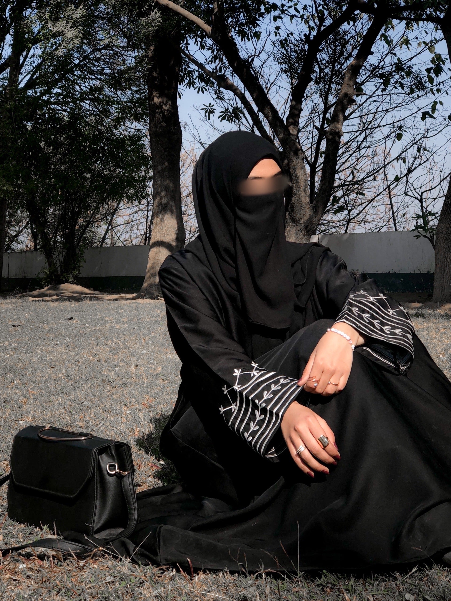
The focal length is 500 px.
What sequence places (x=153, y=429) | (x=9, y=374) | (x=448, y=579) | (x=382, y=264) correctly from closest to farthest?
1. (x=448, y=579)
2. (x=153, y=429)
3. (x=9, y=374)
4. (x=382, y=264)

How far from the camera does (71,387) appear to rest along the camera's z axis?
146 inches

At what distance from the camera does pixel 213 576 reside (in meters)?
1.38

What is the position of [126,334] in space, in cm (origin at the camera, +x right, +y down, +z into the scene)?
(-113, 40, 575)

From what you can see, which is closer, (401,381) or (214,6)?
(401,381)

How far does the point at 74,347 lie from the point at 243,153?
3896 mm

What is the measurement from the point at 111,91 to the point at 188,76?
2981 millimetres

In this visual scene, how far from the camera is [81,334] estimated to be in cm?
581

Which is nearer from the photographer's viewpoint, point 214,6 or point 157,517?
point 157,517

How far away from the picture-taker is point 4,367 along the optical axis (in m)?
4.31

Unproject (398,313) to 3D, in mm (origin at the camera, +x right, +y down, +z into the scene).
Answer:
(565, 44, 1635)

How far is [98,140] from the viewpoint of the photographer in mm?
12453

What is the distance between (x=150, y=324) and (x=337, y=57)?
843cm

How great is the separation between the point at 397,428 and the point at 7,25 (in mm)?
14610

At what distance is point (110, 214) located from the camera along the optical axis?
1725cm

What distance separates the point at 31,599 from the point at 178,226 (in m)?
9.06

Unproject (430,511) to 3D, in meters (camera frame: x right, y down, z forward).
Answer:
(0.52, 0.54, 1.28)

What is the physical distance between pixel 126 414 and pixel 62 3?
8.10m

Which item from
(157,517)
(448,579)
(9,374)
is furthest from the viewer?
(9,374)

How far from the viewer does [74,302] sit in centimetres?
991

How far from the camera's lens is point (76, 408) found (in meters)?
3.18

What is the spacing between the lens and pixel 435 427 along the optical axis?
143 cm

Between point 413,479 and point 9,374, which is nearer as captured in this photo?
point 413,479
